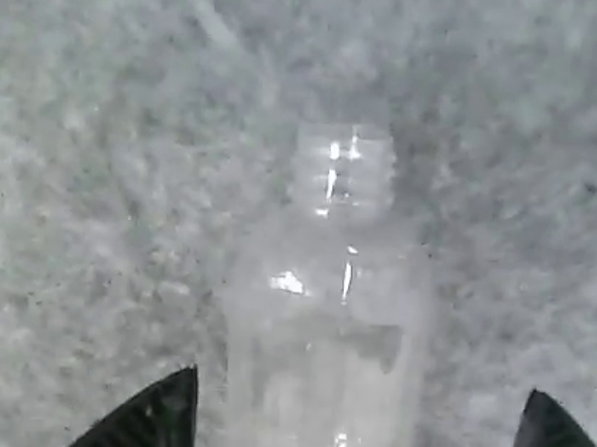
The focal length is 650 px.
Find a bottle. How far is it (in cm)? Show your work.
Pixel: (325, 296)
Edges: (228, 379), (420, 379)
Span in pixels = 420 − 228 = 192 px
Real span ≈ 5.0 cm
Distance from the camera = focal length × real span / span in pixels = 650 × 5.0 / 192 = 16.9 cm
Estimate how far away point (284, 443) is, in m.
0.174
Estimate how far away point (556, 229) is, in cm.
15.2
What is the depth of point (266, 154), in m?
0.145
